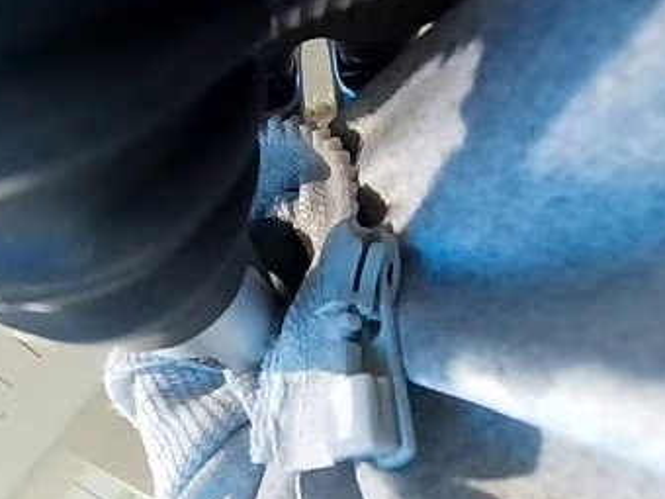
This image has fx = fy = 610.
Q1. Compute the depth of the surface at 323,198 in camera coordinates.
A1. 0.108 meters

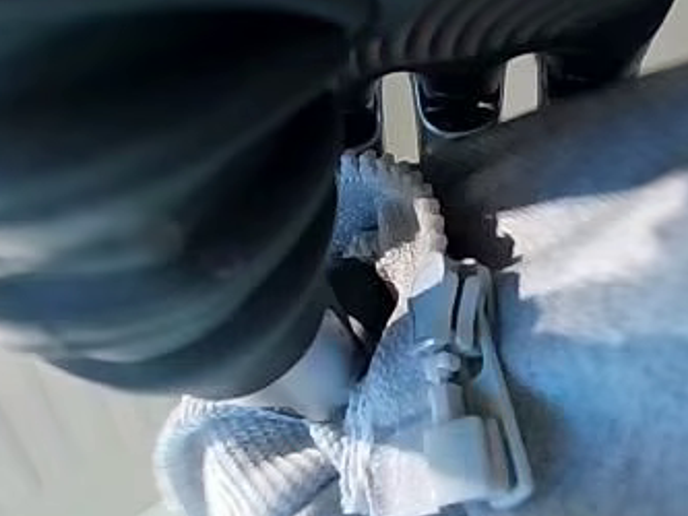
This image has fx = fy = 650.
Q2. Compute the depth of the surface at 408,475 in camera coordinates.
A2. 0.090 meters

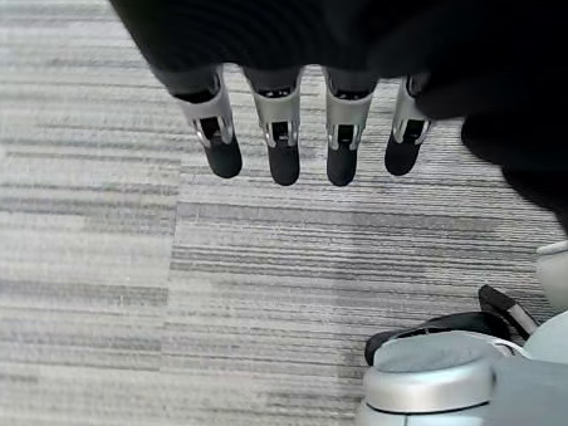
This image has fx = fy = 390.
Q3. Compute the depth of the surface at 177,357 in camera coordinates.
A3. 0.545 meters

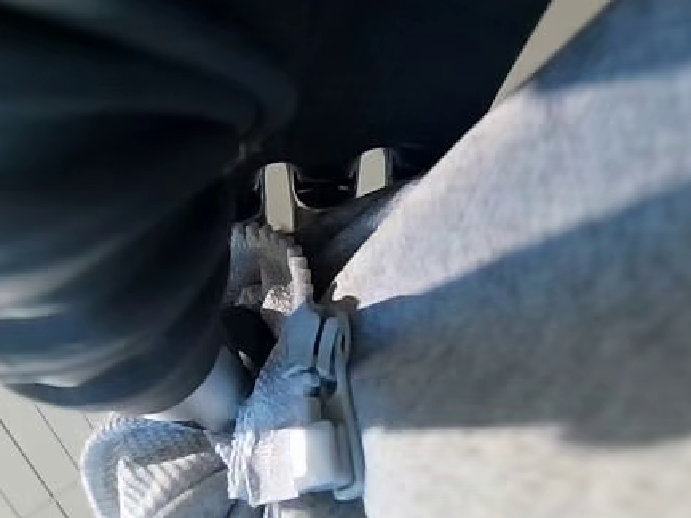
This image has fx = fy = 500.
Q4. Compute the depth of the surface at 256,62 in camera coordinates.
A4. 0.060 meters

